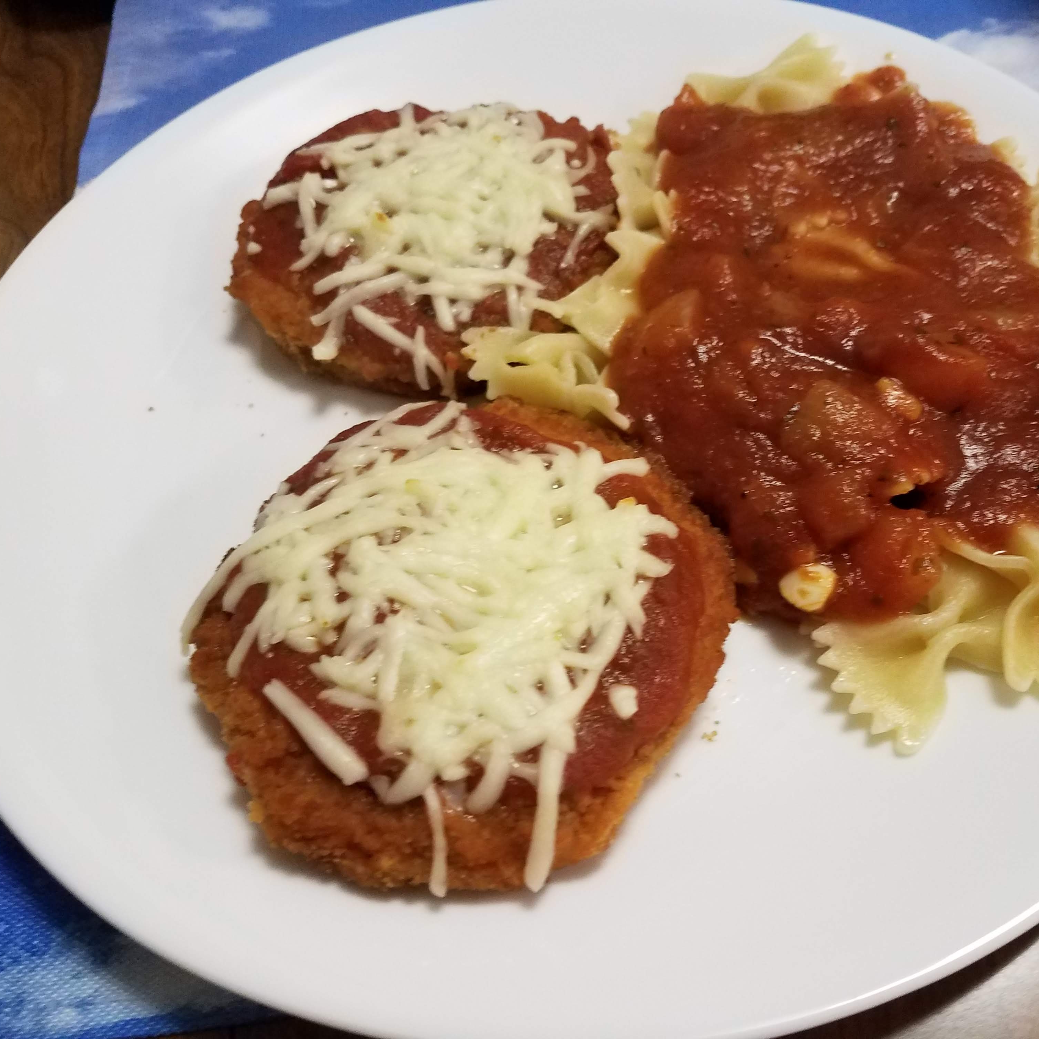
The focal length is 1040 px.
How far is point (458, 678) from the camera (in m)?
0.174
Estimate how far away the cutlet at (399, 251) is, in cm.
24.0
